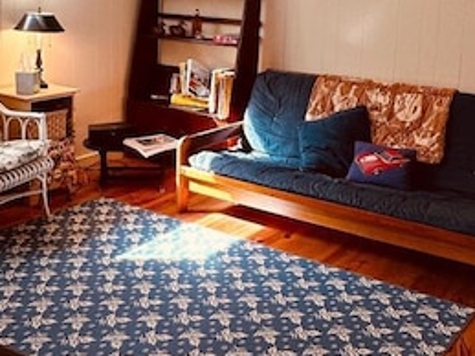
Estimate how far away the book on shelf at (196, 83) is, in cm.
553.1
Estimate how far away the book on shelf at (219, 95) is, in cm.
516.4
